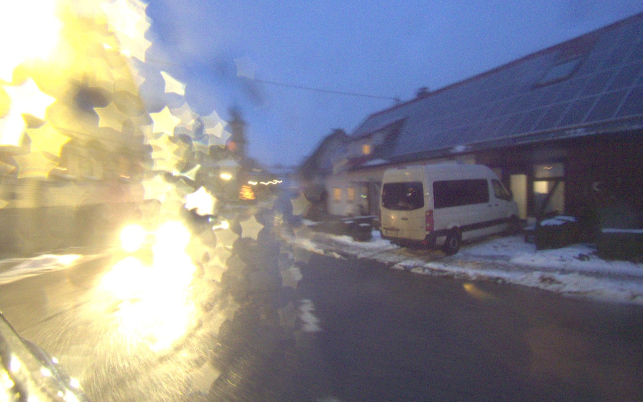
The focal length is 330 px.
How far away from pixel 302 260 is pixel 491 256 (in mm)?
21574

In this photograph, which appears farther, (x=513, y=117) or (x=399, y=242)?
(x=513, y=117)

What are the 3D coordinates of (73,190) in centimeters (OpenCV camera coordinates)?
(-924, -36, 1271)

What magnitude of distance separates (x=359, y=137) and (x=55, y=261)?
18420 mm

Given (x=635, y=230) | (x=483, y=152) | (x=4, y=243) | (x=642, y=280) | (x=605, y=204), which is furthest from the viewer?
(x=483, y=152)

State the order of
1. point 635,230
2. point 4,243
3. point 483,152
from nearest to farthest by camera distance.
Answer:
point 635,230 < point 4,243 < point 483,152

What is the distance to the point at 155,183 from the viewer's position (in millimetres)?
19370

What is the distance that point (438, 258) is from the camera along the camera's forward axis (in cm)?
943

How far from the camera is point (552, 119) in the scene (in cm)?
1153

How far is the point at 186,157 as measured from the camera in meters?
43.9

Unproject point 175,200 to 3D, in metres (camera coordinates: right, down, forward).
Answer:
(-17.83, 0.11, 42.18)

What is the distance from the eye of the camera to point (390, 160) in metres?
19.2

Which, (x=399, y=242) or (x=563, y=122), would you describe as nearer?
(x=399, y=242)

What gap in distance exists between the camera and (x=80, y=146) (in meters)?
13.1

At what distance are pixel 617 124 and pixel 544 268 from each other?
16.6ft

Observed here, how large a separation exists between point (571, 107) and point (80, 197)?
18.2 meters

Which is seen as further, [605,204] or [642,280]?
[605,204]

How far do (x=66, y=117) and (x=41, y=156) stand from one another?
6.49 feet

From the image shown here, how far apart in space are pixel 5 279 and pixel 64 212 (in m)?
5.61

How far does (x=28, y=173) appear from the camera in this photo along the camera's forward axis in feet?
35.6

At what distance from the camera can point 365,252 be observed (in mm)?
10559

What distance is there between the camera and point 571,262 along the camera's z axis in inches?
316

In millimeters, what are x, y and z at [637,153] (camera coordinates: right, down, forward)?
(9179, -1283, 9546)
